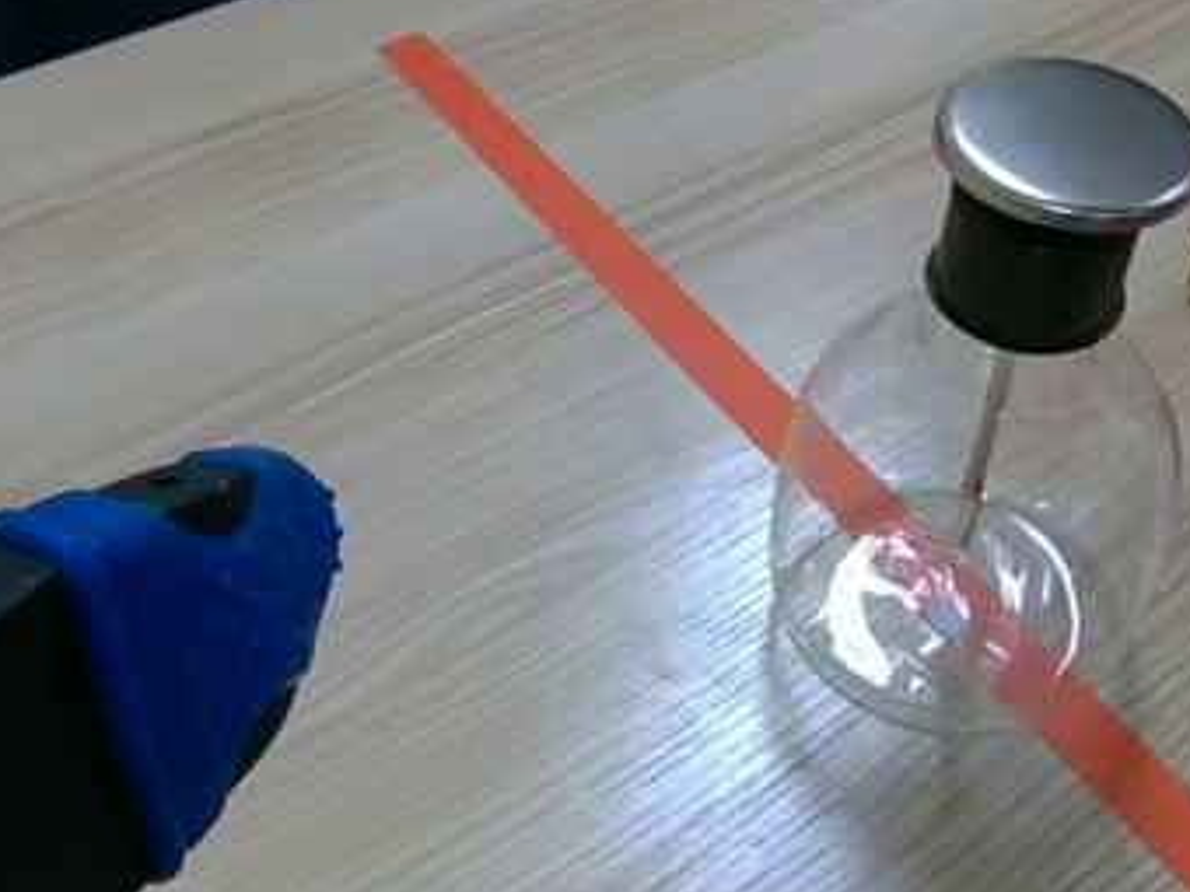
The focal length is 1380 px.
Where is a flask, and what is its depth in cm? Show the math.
Location: (1009, 425)
Edges: (812, 371), (1170, 416)
Size in the image = √((1170 − 812)² + (416 − 371)²) = 361 px
Actual size ≈ 7.9 cm
Depth = focal length × actual size ÷ size in the image = 1380 × 7.9 ÷ 361 = 30.2 cm
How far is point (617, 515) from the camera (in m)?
0.379
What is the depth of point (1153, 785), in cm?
33.3
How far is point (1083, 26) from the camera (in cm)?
53.6
